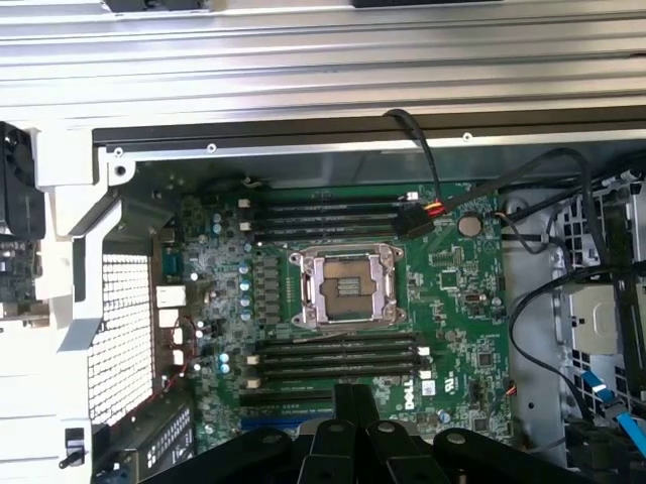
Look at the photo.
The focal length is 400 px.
Question: Work out how far the ribbed metal panel near (323, 59) is from the camera's viewpoint.
Answer: Depth: 39.1 centimetres.

Question: If I drew a straight line from the spot at (377, 163) to the spot at (82, 436), how long would it be?
Answer: About 23.4 centimetres.

Question: Relative to the camera, is the spot at (436, 427) nearer than the spot at (82, 436)? Reply YES or NO.
Answer: NO

Question: Under 45 centimetres from the camera, the spot at (417, 412)? Reply YES or NO.
Answer: YES

